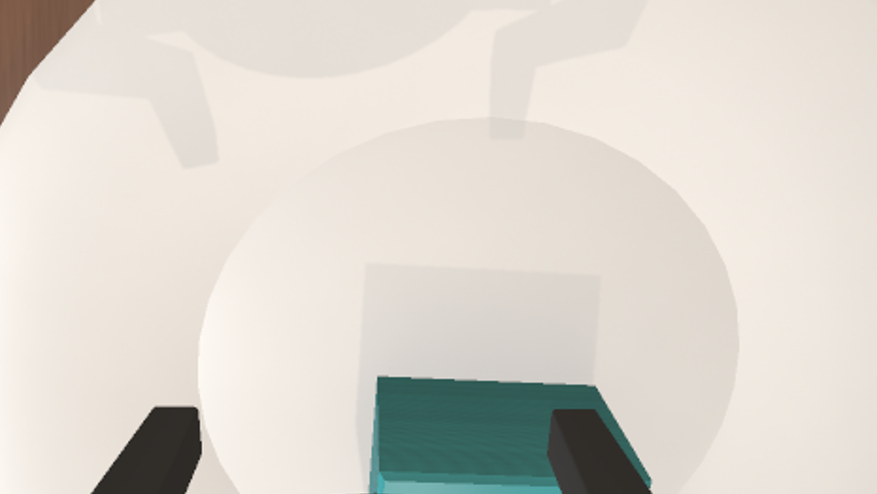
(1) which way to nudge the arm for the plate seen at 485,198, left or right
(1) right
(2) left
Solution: 1
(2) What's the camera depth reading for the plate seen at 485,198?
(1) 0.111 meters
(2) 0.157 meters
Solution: 2
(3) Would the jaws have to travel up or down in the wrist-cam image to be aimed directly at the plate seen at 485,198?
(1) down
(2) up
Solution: 2
